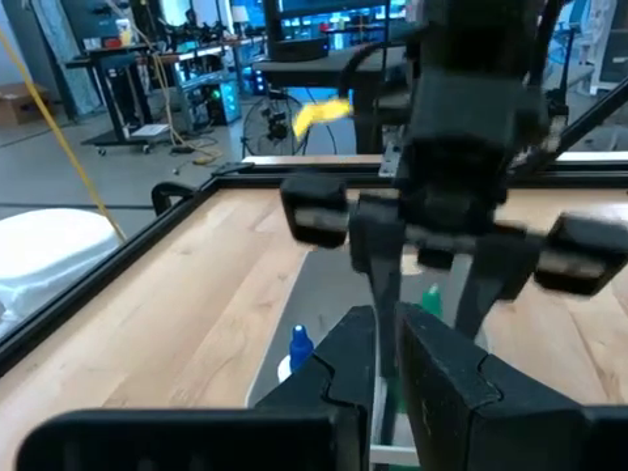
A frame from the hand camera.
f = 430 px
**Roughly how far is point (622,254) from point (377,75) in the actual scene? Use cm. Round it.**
91 cm

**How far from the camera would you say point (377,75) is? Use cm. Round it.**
101 cm

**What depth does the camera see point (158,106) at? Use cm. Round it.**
470 cm

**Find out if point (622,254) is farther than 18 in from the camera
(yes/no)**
No

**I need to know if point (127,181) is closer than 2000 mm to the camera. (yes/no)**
No

